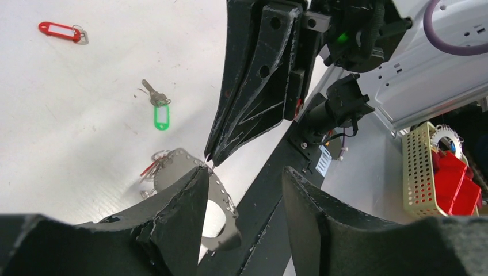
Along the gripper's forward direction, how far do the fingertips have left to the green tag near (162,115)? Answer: 19.6 centimetres
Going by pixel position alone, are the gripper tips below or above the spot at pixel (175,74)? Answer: below
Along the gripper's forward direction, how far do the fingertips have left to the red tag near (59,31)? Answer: 25.9 centimetres
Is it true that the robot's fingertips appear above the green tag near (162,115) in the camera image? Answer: no
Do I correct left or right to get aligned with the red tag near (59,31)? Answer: left
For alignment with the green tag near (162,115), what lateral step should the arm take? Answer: left 13.1 centimetres
